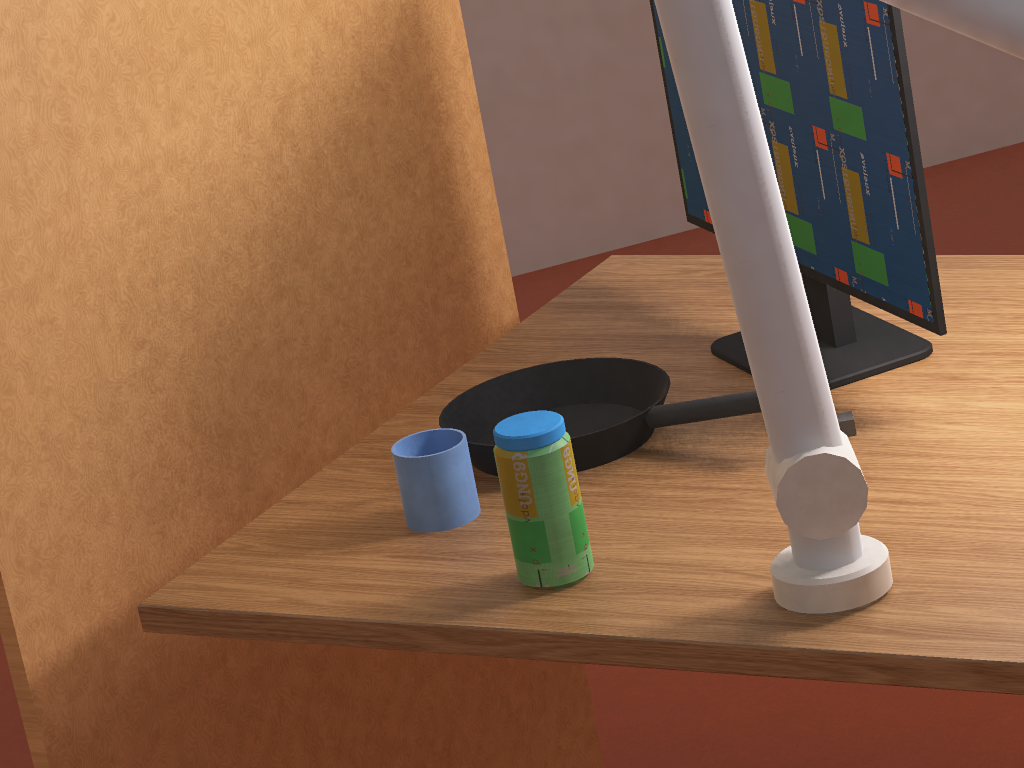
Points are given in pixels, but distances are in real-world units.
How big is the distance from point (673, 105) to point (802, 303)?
0.890m

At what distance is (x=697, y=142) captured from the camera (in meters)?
2.855

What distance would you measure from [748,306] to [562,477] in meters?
0.294

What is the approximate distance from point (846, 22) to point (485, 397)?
566 mm

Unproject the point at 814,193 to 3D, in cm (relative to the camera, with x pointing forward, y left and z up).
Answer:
(348.8, -30.9, 19.5)

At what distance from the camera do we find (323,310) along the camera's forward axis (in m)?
3.808

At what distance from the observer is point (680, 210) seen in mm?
7164

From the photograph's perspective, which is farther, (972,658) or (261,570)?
(261,570)

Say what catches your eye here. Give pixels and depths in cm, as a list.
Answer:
- mug (436, 480): 329.8 cm
- jar (542, 500): 309.3 cm

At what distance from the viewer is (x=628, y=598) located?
3.079m

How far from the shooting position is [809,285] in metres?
3.590

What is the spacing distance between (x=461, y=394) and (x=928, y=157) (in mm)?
3898

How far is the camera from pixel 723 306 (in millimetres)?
3800

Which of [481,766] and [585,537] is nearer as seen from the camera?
[585,537]

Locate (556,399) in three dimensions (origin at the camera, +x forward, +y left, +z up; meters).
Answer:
(3.578, -0.047, -0.016)

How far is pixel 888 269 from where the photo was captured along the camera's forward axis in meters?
3.381

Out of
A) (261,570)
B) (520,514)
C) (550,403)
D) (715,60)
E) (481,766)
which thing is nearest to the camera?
(715,60)

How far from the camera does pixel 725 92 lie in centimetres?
282.7
